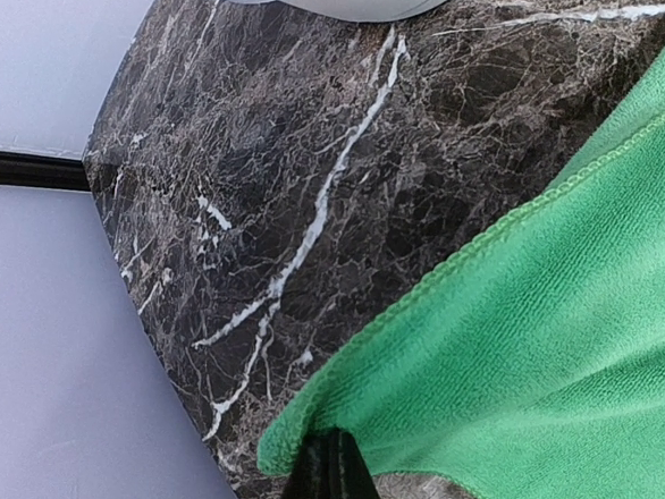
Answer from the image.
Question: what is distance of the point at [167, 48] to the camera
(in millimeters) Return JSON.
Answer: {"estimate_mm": 280}

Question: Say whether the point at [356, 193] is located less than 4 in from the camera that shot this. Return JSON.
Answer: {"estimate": false}

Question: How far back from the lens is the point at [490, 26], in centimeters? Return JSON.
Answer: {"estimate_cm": 13.9}

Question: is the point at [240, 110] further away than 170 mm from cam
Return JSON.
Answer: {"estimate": true}

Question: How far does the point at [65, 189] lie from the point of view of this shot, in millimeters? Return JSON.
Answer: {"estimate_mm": 405}

